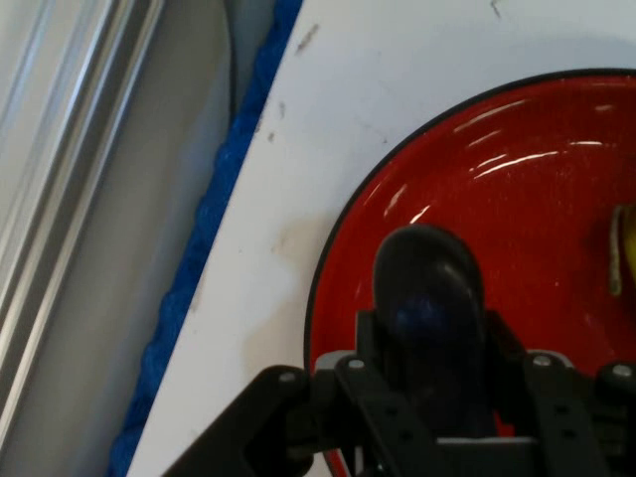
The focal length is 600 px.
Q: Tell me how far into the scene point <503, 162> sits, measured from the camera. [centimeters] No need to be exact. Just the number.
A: 29
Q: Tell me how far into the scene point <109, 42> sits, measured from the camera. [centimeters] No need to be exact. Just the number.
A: 37
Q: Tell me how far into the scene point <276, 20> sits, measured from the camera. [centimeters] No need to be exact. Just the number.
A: 55
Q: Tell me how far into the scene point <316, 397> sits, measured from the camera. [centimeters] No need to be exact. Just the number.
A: 14
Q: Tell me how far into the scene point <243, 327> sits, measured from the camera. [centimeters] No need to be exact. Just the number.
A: 34
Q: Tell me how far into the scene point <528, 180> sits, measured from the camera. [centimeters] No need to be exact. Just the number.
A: 29
